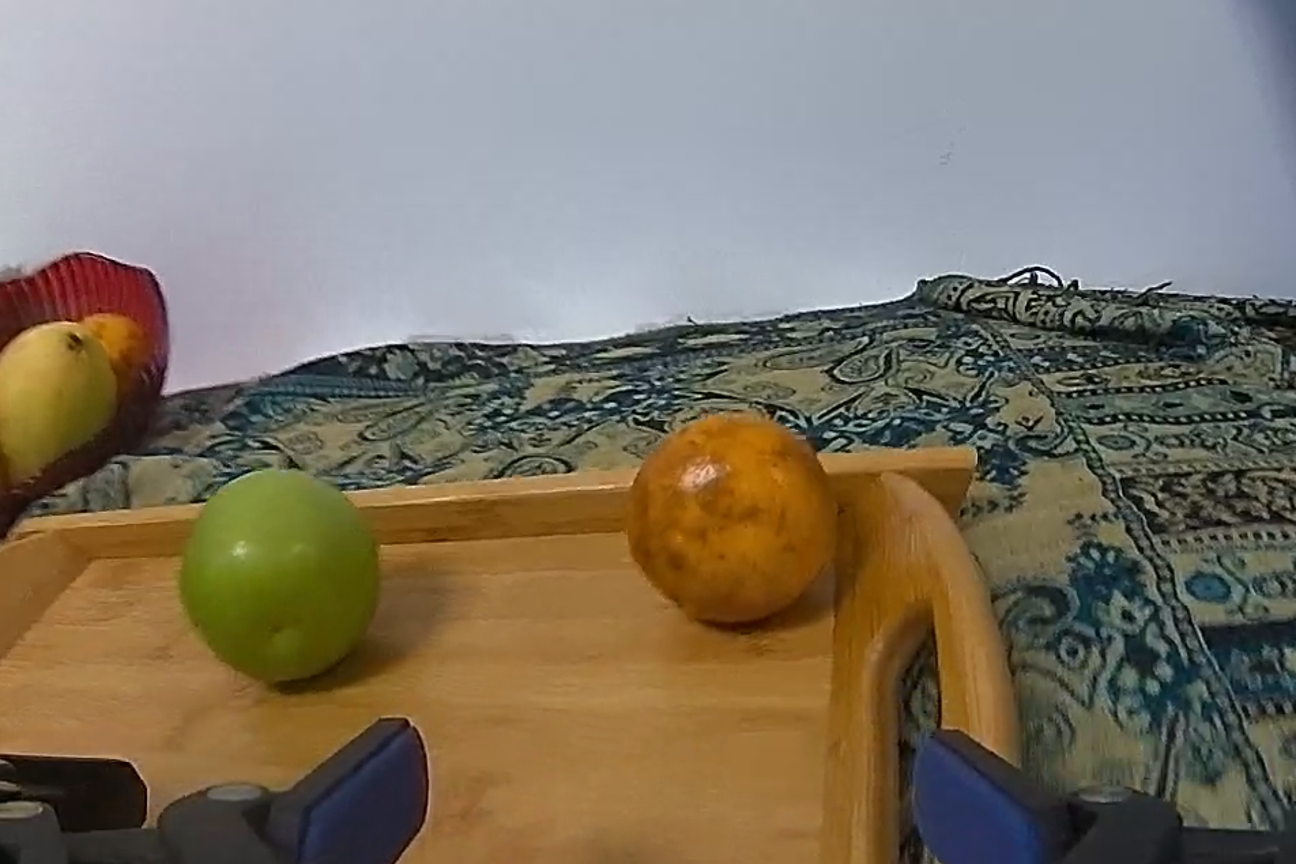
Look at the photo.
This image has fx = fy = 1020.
[request] Suppose this photo were printed on window glass so it reads correctly from indoors. Seen from indoors, is the green apple @ (281, 555) to the right or left of the speckled fruit @ (735, 506)?
A: right
B: left
[reply] B: left
[request] For someone standing in front of the camera and facing it, is the green apple @ (281, 555) to their right or left?
A: left
B: right
[reply] B: right
